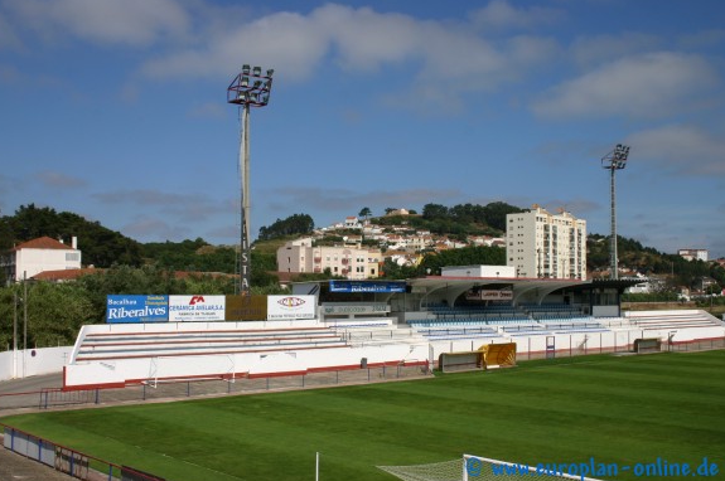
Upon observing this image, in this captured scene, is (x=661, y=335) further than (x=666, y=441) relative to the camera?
Yes

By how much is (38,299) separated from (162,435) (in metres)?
28.0

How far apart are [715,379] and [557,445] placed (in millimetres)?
23417

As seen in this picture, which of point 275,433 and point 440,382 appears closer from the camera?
point 275,433

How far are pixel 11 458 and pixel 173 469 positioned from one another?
5717 mm

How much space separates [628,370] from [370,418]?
24.5 metres

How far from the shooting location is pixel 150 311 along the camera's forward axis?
156ft

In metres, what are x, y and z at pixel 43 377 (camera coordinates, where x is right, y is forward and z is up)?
(-19.35, 43.36, -8.30)

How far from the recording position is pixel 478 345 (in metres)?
57.4

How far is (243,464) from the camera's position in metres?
22.1

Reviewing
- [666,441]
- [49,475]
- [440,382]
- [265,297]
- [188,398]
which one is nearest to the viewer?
[49,475]

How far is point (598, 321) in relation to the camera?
74.6 meters

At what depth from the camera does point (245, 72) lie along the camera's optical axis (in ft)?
176

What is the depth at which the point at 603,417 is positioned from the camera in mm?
30216

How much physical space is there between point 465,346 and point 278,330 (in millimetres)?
14766

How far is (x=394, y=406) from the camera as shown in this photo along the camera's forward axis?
33692 millimetres

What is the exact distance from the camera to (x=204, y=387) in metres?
39.0

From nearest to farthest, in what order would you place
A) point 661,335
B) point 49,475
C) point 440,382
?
point 49,475 < point 440,382 < point 661,335

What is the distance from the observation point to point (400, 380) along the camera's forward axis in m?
43.0

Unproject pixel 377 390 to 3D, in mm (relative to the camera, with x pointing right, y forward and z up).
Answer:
(823, 38878, -8194)

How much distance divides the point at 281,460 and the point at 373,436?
16.2ft

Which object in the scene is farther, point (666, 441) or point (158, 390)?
point (158, 390)

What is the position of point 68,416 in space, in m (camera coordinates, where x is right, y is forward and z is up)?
(-12.56, 30.57, -7.53)
